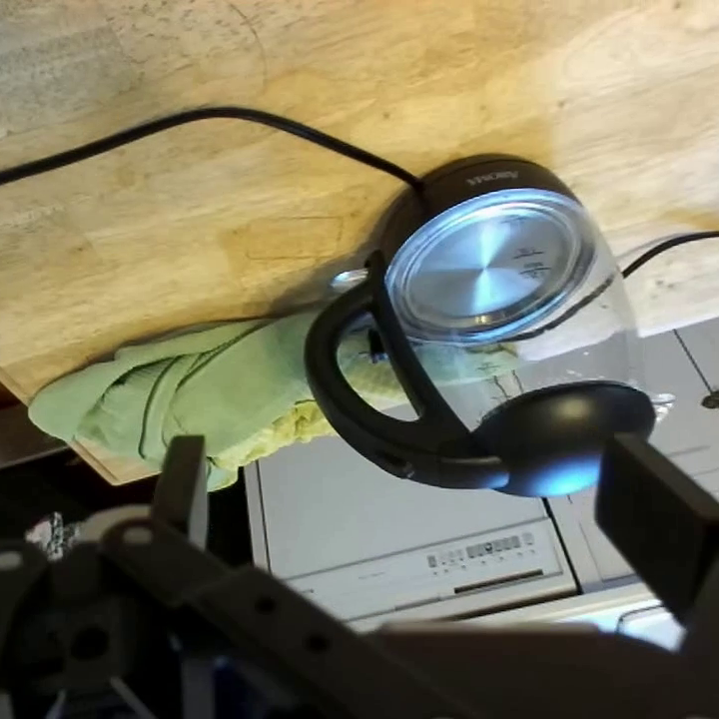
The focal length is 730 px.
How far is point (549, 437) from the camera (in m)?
0.418
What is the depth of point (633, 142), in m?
0.515
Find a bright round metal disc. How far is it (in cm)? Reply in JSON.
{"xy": [487, 264], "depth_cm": 52.6}
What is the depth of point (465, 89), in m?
0.470
